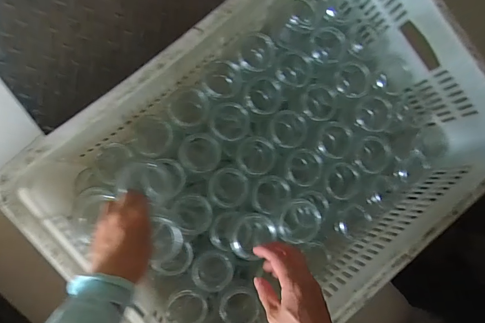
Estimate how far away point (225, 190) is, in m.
0.54
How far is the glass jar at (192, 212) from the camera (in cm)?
54.9
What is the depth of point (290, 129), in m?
0.54
